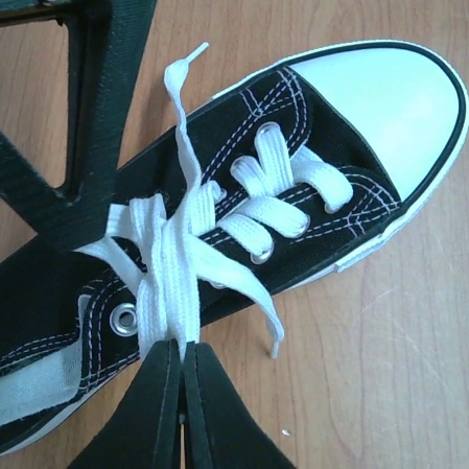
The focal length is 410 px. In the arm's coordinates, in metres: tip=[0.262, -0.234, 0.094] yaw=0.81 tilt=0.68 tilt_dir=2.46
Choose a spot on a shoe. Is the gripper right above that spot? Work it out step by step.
Shoe: at (312, 158)
Where the gripper would land: (183, 367)
Offset right in the image: about 0.045 m
Offset up in the image: about 0.069 m
Image right, in the arm's axes = (cos(yaw), sin(yaw)) = (cos(0.81), sin(0.81)) = (0.689, 0.724)
Image up, in the arm's axes = (-sin(yaw), cos(yaw)) = (-0.724, 0.689)
Move = offset right * image right + offset up * image up = 0.045 * (0.689, 0.724) + 0.069 * (-0.724, 0.689) = (-0.019, 0.080) m
Target = tip + move = (0.262, -0.234) + (-0.019, 0.080) = (0.243, -0.154) m
Distance to move = sqrt((-0.019)^2 + 0.080^2) = 0.082 m
Lined up (within 0.02 m)? 0.082 >= 0.02, so no
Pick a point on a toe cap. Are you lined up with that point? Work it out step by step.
Toe cap: at (396, 95)
Where the gripper would land: (183, 367)
Offset right in the image: about 0.077 m
Offset up in the image: about 0.093 m
Image right, in the arm's axes = (cos(yaw), sin(yaw)) = (cos(0.81), sin(0.81)) = (0.689, 0.724)
Image up, in the arm's axes = (-sin(yaw), cos(yaw)) = (-0.724, 0.689)
Move = offset right * image right + offset up * image up = 0.077 * (0.689, 0.724) + 0.093 * (-0.724, 0.689) = (-0.014, 0.120) m
Target = tip + move = (0.262, -0.234) + (-0.014, 0.120) = (0.248, -0.114) m
Distance to move = sqrt((-0.014)^2 + 0.120^2) = 0.121 m
Lined up (within 0.02 m)? 0.121 >= 0.02, so no
